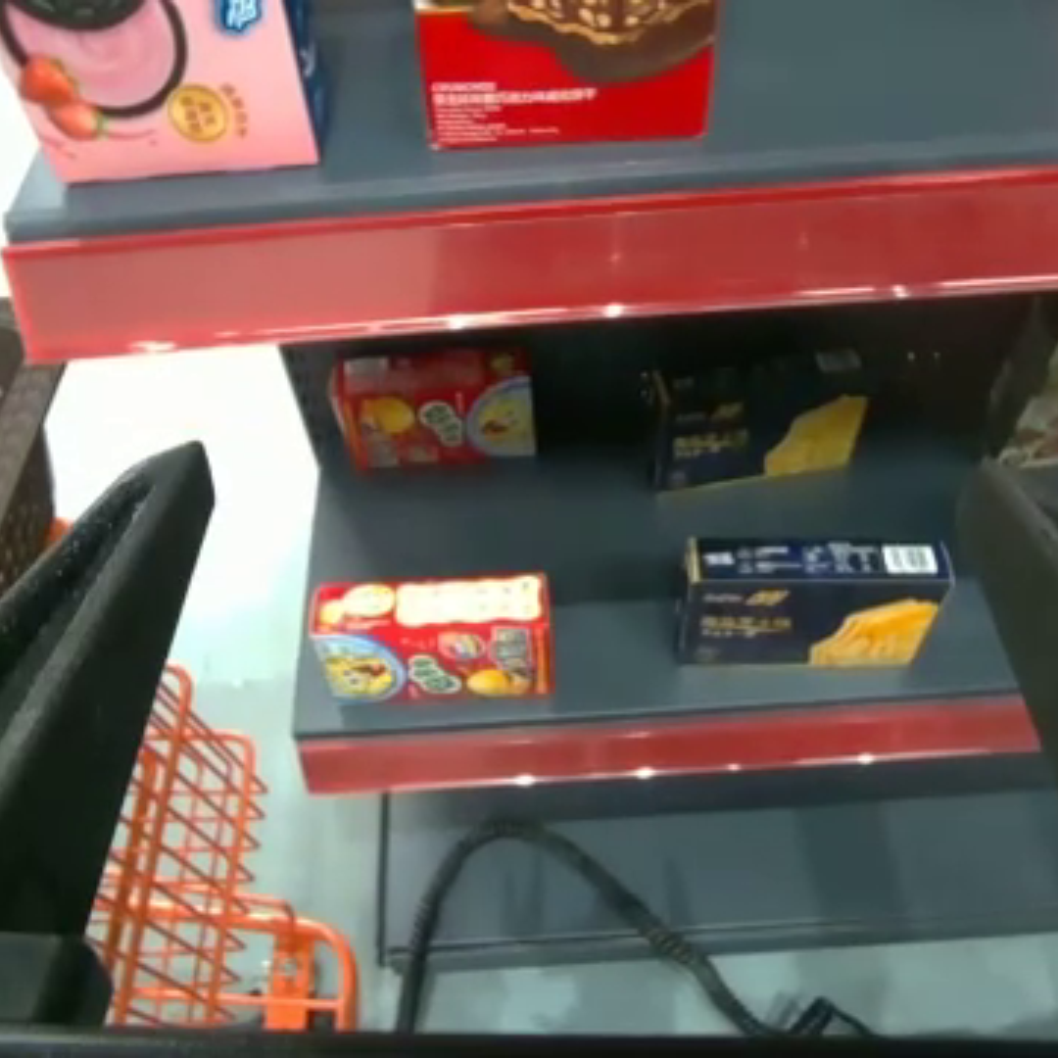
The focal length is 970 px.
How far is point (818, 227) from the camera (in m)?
0.328
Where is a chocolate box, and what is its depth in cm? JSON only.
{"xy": [824, 603], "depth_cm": 65.6}
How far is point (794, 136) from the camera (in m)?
0.338
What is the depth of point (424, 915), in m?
1.056
